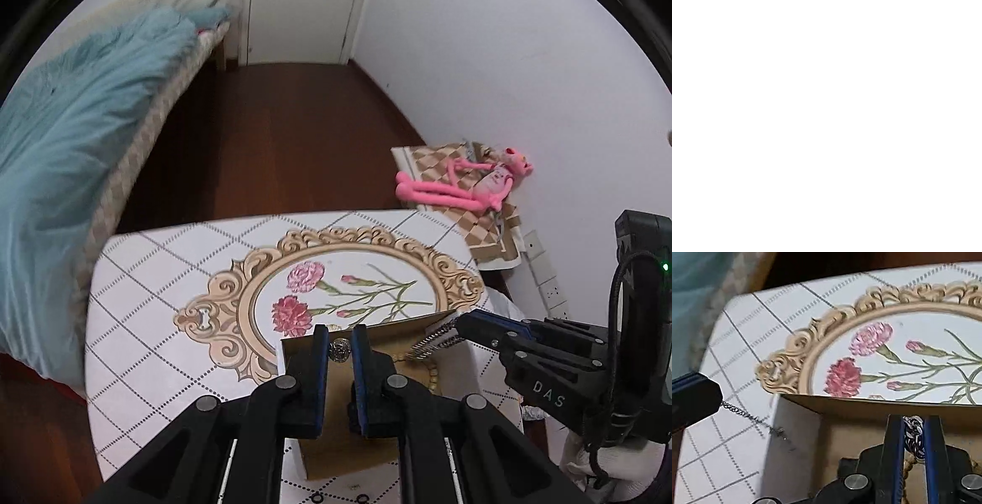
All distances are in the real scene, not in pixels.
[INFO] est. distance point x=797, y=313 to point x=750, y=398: 0.126 meters.
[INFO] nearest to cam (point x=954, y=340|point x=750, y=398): Point x=954, y=340.
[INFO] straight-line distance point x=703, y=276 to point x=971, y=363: 0.472 meters.
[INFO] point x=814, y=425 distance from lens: 0.296 meters.
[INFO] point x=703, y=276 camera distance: 0.492 meters.
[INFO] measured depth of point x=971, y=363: 0.244 meters.
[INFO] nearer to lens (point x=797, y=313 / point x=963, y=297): Point x=963, y=297.
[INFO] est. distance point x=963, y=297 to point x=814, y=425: 0.201 meters.
